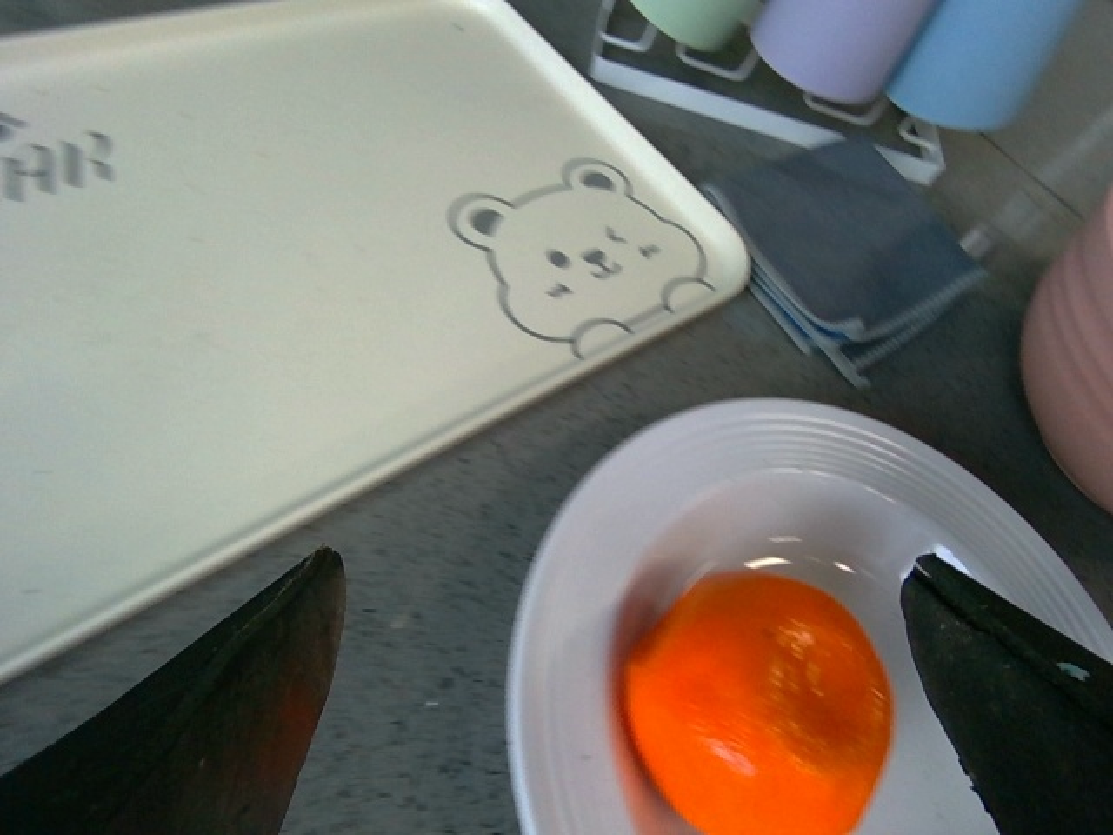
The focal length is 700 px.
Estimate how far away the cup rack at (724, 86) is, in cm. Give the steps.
Actual size ~ 22.5 cm
Edges: (594, 32), (939, 141)
Size in the image = sqrt((939 - 594)**2 + (141 - 32)**2) = 362 px
Distance = focal length * actual size / size in the image = 700 * 22.5 / 362 = 43.5 cm
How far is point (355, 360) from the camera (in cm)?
27.2
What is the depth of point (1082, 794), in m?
0.072
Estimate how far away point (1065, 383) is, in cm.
28.2
